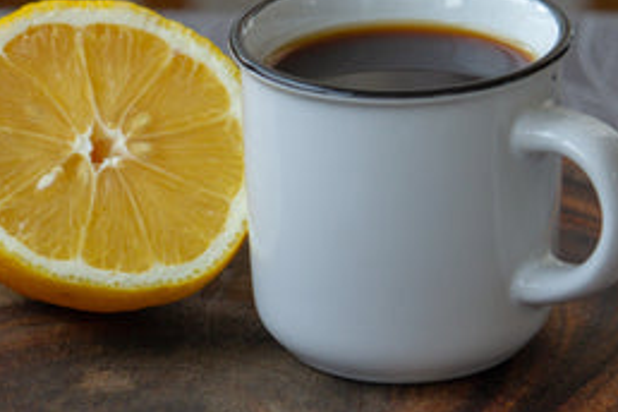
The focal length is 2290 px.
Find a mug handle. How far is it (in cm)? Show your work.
Location: (609, 190)
Edge pixels: (585, 116), (585, 293)
Span in the image = 293 - 116 = 177 px
Real span ~ 3.8 cm
Distance = focal length * real span / span in the image = 2290 * 3.8 / 177 = 49.2 cm
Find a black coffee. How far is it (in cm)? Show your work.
Location: (398, 58)
Edge pixels: (269, 58), (530, 56)
Span in the image = sqrt((530 - 269)**2 + (58 - 56)**2) = 261 px
Real span ~ 6.2 cm
Distance = focal length * real span / span in the image = 2290 * 6.2 / 261 = 54.4 cm
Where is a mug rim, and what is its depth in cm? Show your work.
Location: (389, 92)
Edge pixels: (231, 49), (571, 39)
Span in the image = sqrt((571 - 231)**2 + (49 - 39)**2) = 340 px
Real span ~ 7.5 cm
Distance = focal length * real span / span in the image = 2290 * 7.5 / 340 = 50.5 cm
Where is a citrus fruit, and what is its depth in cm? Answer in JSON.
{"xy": [89, 154], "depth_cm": 56.7}
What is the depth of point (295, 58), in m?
0.544
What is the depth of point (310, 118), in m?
0.503
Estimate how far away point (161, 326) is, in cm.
56.0
